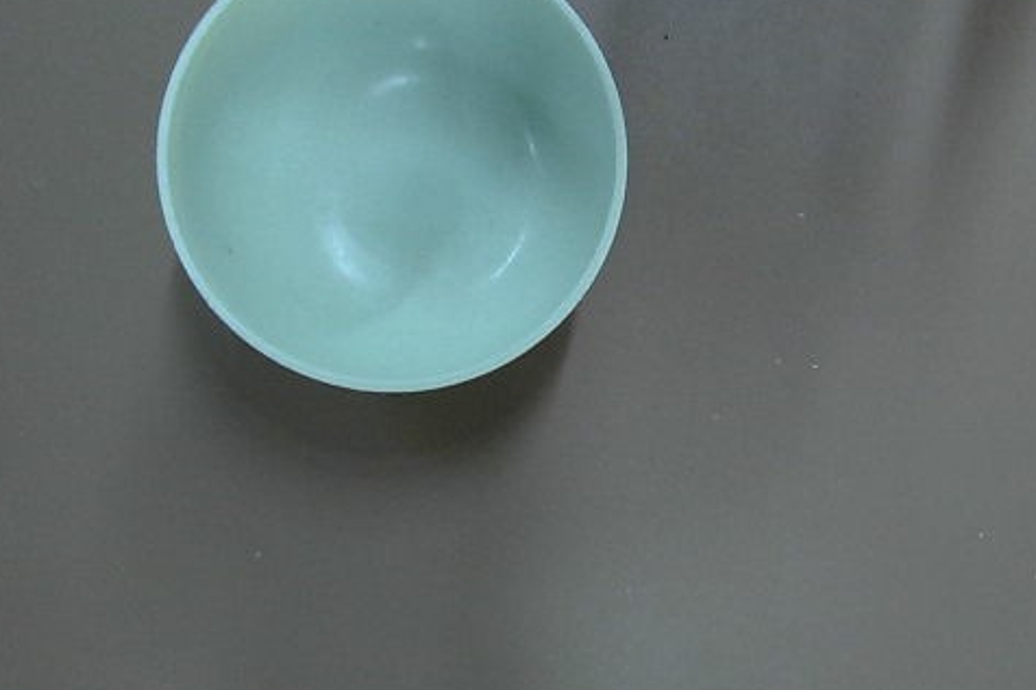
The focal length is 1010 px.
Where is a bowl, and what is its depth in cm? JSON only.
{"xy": [392, 142], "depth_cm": 34.1}
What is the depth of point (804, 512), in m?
0.349
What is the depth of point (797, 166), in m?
0.350
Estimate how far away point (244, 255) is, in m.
0.317
